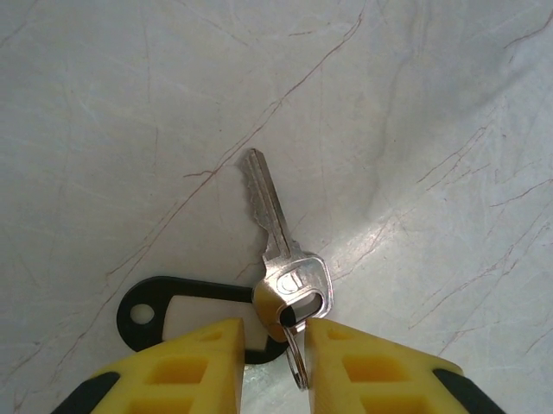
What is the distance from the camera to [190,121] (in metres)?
0.087

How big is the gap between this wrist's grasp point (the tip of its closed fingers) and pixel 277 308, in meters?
0.008

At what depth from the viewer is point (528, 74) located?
114 mm

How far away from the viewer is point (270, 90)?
9.2cm

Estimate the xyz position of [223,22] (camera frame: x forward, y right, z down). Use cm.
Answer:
(8.7, -1.2, -4.8)

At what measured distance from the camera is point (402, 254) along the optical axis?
10.9cm

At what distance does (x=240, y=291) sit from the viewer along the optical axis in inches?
3.67

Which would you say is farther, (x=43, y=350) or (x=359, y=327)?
(x=359, y=327)

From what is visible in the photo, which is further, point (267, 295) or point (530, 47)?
point (530, 47)

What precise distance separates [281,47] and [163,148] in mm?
41

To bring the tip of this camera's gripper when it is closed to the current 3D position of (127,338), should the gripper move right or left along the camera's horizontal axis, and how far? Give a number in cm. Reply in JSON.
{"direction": "left", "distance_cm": 3.8}

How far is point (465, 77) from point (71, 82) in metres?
0.114

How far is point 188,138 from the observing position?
8.8 centimetres

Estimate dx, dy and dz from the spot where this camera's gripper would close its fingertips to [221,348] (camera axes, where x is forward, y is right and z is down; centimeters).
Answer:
(-2.0, -1.2, -0.5)

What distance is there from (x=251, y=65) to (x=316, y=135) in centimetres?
2.6

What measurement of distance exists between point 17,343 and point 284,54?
0.100 metres

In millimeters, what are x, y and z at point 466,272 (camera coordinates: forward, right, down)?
(117, 68, 23)

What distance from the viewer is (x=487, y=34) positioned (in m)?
0.108

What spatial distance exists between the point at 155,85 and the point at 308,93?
0.132ft

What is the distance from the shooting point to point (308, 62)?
93 millimetres

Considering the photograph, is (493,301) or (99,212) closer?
(99,212)

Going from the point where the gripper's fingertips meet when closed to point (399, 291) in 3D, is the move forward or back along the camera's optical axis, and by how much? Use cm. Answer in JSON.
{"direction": "forward", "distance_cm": 1.8}

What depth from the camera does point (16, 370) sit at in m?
0.083

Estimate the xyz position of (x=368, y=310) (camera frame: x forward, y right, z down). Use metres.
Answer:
(0.108, 0.031, 0.033)

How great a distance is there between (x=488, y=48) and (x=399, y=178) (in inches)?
2.06
